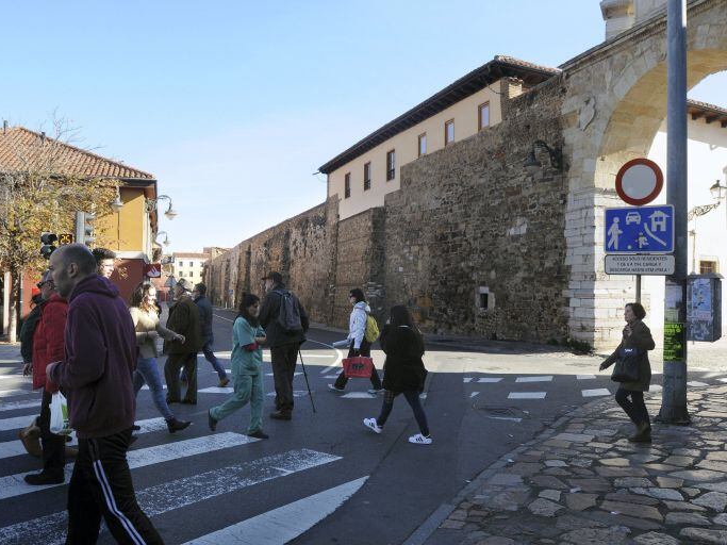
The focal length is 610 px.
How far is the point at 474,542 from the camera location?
349cm

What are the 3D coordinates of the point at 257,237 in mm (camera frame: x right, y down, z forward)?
(-8292, -2699, 47473)

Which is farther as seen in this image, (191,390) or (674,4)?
(191,390)

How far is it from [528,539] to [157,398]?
397 cm

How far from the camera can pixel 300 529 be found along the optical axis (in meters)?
3.72

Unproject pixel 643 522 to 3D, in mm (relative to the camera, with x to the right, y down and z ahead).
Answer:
(1737, 1548, 3750)

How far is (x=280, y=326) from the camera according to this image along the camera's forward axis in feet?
23.5

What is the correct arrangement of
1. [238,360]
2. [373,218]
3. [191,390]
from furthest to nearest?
[373,218]
[191,390]
[238,360]

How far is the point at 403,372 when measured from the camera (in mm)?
6070

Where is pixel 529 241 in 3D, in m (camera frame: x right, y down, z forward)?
(4.58, -0.87, 16.70)

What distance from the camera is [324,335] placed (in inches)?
870

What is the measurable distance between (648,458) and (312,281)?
29.1 metres

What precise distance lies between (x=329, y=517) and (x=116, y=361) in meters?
1.80

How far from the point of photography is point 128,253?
958 inches

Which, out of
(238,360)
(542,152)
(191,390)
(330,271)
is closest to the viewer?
(238,360)

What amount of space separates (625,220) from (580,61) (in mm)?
9522

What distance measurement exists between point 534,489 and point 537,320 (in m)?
12.3

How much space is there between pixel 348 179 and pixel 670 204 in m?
25.7

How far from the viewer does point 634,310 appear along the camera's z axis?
235 inches

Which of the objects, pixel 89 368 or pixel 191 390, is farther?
pixel 191 390

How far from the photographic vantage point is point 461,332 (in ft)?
66.1

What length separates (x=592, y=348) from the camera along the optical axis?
1438cm

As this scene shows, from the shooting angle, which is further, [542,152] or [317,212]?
[317,212]
